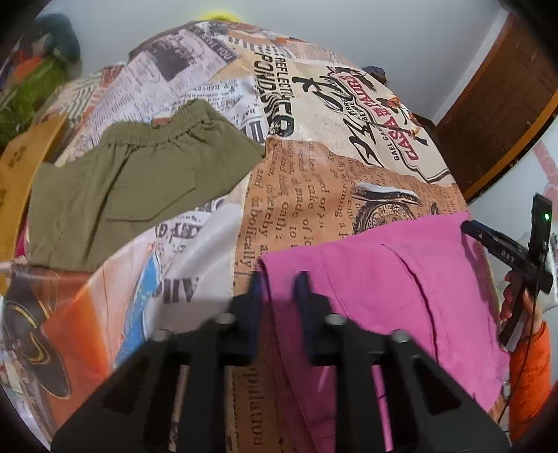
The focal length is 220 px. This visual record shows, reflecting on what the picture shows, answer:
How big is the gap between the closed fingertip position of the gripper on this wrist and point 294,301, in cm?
2.8

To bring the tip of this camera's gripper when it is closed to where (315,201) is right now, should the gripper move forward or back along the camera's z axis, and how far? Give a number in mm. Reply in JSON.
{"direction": "forward", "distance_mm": 37}

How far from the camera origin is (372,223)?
181 millimetres

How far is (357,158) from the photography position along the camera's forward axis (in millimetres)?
241

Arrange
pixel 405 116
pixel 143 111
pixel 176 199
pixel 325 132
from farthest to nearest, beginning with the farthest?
pixel 405 116 → pixel 143 111 → pixel 325 132 → pixel 176 199

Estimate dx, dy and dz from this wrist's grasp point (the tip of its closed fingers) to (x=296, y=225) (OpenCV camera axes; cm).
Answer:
(1.2, -3.4, 2.5)

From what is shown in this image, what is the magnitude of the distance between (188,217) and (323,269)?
0.393 ft

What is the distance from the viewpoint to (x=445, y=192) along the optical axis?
276mm

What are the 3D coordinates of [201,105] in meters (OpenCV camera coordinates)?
(-0.107, -0.161, 0.244)

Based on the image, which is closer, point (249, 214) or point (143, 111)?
point (249, 214)

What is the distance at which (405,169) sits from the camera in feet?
0.934

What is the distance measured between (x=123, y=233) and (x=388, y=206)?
276 millimetres

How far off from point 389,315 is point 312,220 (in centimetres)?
8.8

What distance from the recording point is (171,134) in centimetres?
24.3

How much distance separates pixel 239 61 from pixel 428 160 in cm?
38.9

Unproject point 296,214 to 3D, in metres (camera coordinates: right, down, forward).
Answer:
(0.012, -0.007, 0.158)

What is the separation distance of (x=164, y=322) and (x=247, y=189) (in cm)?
10.7

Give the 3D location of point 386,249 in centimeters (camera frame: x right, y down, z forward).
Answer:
(7.6, 1.8, 13.9)

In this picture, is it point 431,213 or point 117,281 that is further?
point 431,213

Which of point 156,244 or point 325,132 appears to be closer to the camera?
point 156,244

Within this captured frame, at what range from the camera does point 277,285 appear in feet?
0.363

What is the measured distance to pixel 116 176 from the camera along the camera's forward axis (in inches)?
7.76

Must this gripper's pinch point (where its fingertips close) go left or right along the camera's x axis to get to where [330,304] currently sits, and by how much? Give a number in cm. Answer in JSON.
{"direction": "right", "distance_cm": 2.2}

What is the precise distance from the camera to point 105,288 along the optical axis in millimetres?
132

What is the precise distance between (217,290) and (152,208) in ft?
0.444

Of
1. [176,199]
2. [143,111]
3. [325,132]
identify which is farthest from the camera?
[143,111]

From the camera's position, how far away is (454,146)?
1.419 metres
